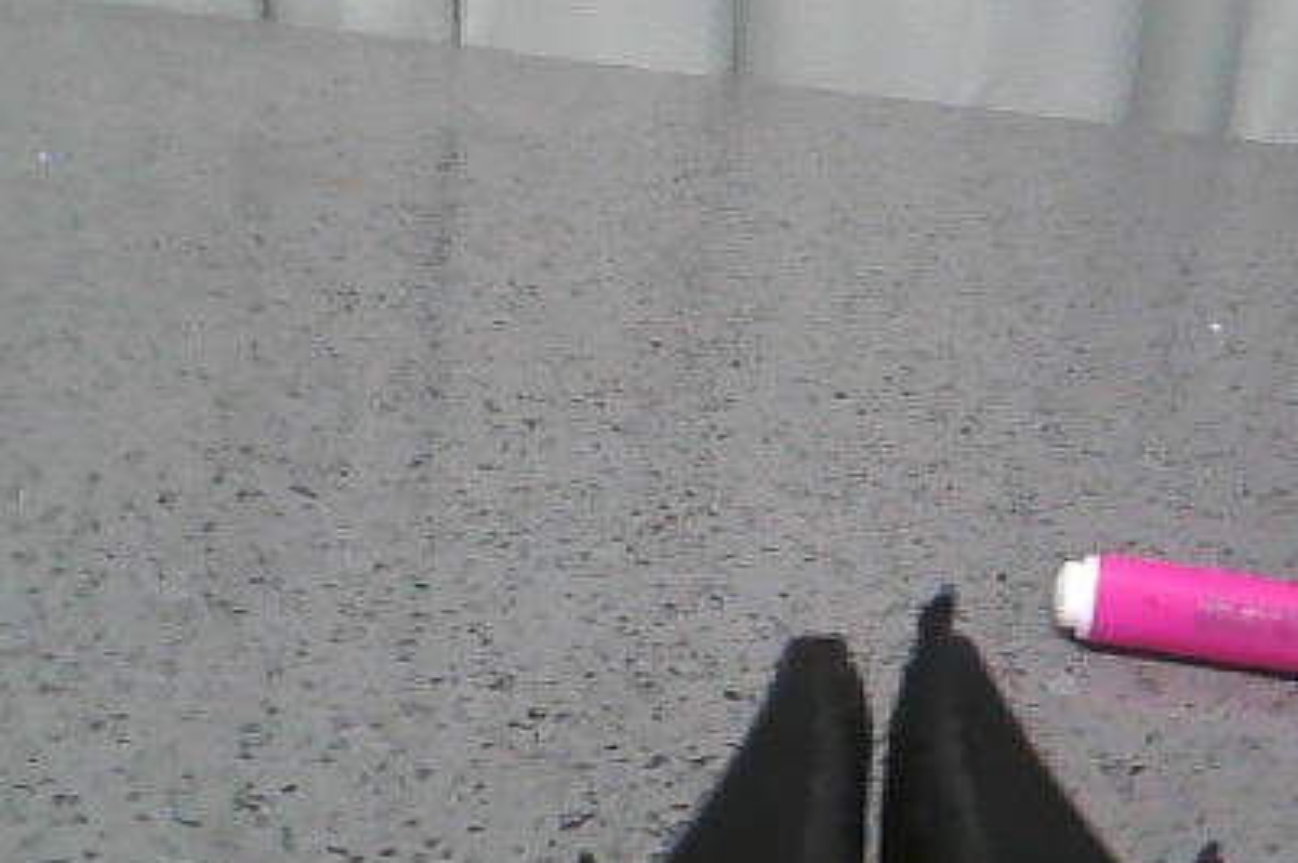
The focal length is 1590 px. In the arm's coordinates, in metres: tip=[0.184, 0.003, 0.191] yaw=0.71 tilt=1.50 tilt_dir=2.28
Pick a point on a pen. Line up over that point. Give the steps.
Pen: pixel (1117, 601)
Where the gripper would land: below the picture
Error right in the picture ≈ 0.050 m
Error up in the picture ≈ 0.146 m
Picture right, in the arm's axes = (cos(yaw), sin(yaw)) = (cos(0.71), sin(0.71)) = (0.758, 0.652)
Picture up, in the arm's axes = (-sin(yaw), cos(yaw)) = (-0.652, 0.758)
Move = error right × picture right + error up × picture up = 0.050 × (0.758, 0.652) + 0.146 × (-0.652, 0.758) = (-0.057, 0.143) m
New position = tip + move = (0.184, 0.003) + (-0.057, 0.143) = (0.127, 0.146) m
Length of the move = √((-0.057)² + 0.143²) = 0.154 m
Already lined up (within 0.02 m)? 0.154 ≥ 0.02, so no
